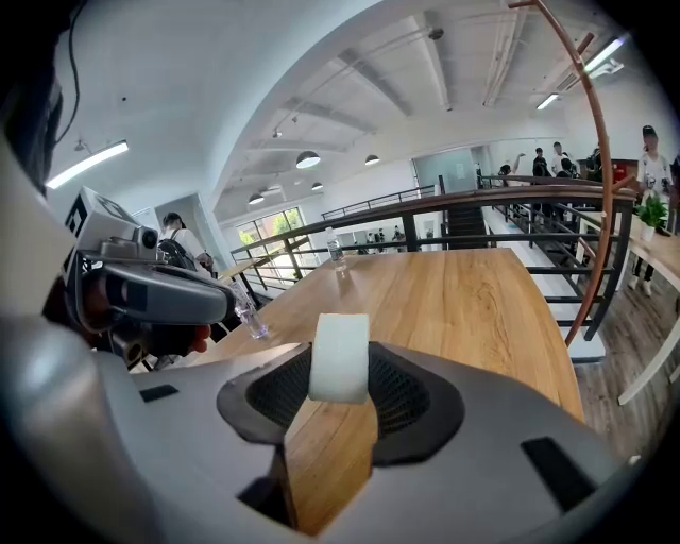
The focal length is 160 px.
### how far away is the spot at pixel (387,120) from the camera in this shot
382 cm.

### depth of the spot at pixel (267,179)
492 cm.

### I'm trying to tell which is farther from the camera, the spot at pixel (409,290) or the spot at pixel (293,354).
The spot at pixel (409,290).

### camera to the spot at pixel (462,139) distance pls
341 cm.

